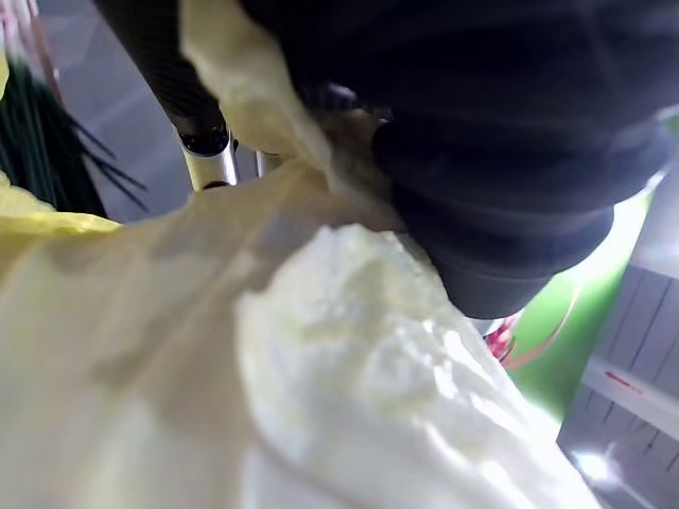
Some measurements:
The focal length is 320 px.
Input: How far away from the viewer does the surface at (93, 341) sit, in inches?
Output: 2.7in.
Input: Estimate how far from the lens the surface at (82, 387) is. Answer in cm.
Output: 6.3cm.
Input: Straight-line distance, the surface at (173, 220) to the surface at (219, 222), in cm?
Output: 1.4cm.
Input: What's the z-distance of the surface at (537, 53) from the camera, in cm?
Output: 3.7cm.
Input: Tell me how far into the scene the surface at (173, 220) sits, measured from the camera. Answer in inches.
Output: 3.4in.
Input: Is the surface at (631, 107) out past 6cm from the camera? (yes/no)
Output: No.
